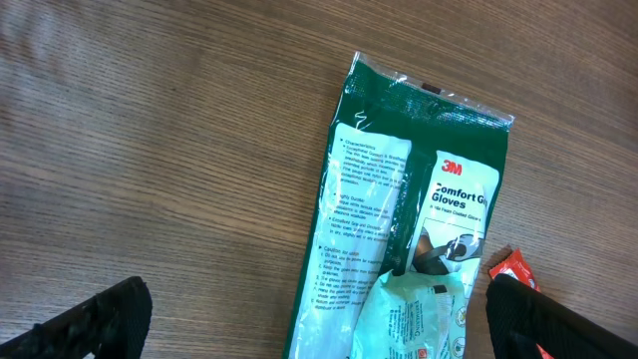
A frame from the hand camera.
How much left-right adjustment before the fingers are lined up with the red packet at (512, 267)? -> right: 14.9 centimetres
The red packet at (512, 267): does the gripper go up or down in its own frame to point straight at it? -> down
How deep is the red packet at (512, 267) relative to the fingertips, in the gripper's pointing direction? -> roughly 12.3 centimetres
